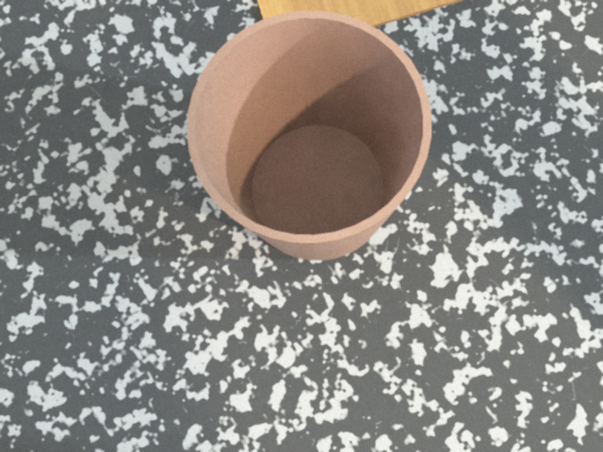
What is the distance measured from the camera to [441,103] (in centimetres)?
53.7

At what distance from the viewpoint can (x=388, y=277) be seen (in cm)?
51.9

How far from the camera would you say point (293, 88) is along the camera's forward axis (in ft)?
1.644

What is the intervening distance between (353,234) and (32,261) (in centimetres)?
16.3

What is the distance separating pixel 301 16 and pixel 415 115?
0.180 ft

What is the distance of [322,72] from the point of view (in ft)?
1.612

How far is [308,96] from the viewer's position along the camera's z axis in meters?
0.509

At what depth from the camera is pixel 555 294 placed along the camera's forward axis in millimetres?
514

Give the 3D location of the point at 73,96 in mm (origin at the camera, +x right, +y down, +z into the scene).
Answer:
(-100, -57, 546)

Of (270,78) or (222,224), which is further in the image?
(222,224)

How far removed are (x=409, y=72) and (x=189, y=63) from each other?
0.133 m

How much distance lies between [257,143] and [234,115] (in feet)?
0.117

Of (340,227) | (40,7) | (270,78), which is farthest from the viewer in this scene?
(40,7)

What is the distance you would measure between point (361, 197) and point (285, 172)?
34 millimetres

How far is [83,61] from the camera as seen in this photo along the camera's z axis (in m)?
0.550

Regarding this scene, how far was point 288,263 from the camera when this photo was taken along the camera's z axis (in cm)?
52.3

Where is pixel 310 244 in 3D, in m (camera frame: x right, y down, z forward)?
(0.003, 0.007, 0.440)

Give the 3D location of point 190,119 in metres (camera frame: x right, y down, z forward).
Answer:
(-0.040, -0.038, 0.448)

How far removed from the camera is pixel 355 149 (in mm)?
529

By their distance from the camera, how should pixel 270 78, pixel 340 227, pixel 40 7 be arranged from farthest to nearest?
pixel 40 7 > pixel 340 227 > pixel 270 78

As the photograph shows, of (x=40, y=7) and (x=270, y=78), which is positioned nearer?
(x=270, y=78)

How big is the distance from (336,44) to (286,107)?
0.170 feet
